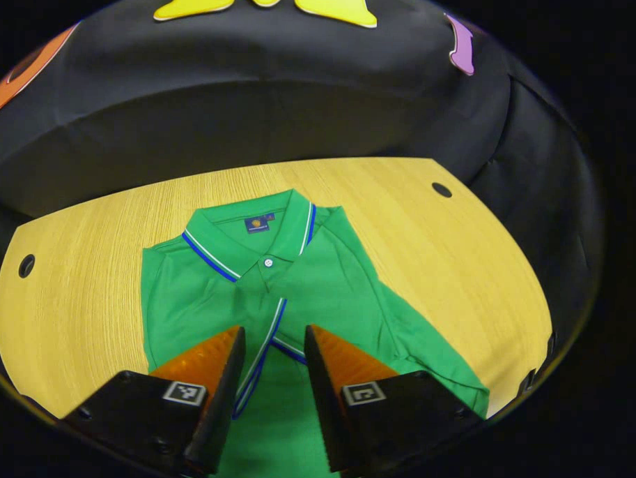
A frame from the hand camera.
In this photo, of the spot at pixel (433, 187) and the spot at pixel (132, 347), the one closer to the camera is the spot at pixel (132, 347).
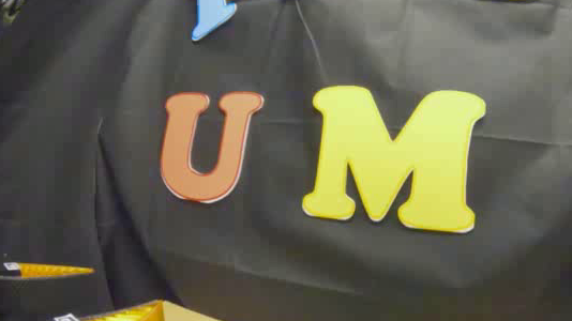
In this photo, of the spot at pixel (177, 188) and the spot at pixel (555, 82), the one closer to the camera is the spot at pixel (555, 82).
